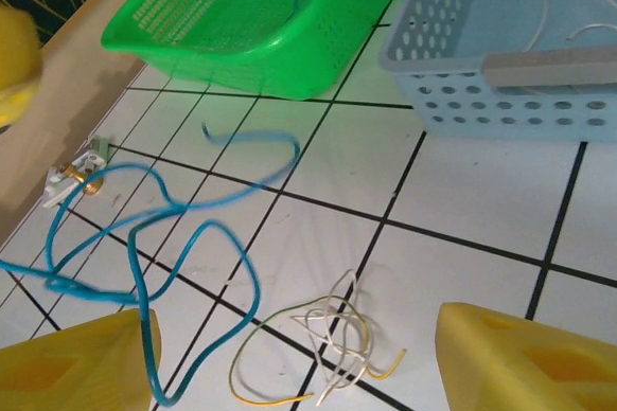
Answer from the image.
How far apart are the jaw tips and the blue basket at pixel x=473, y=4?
358 millimetres
